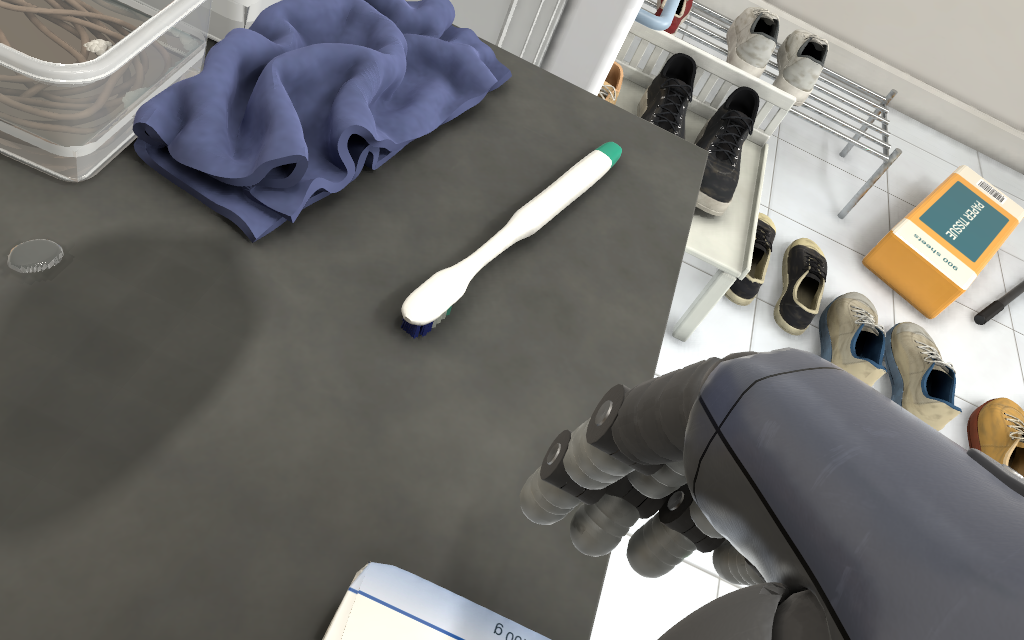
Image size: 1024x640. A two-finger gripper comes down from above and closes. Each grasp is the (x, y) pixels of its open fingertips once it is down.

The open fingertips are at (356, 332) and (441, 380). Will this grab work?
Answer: No

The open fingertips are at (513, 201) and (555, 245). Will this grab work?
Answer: Yes

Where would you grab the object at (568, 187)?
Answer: [[496, 207], [555, 250]]

